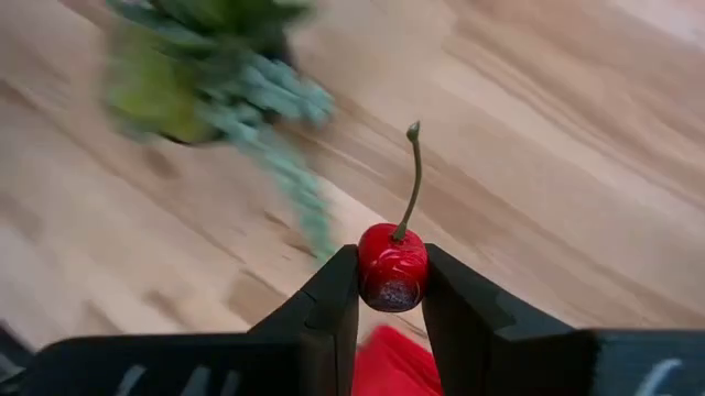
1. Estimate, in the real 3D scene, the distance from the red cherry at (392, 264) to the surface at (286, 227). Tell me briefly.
My estimate is 177 millimeters.
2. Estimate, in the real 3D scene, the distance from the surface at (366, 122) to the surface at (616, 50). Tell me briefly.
My estimate is 141 millimeters.
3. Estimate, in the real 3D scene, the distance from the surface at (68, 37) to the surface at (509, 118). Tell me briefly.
My estimate is 343 millimeters.
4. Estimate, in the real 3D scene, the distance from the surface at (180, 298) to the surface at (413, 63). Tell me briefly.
My estimate is 257 millimeters.
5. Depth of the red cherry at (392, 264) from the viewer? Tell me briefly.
Depth: 90 millimeters.
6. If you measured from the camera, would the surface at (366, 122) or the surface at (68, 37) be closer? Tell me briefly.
The surface at (366, 122), it seems.
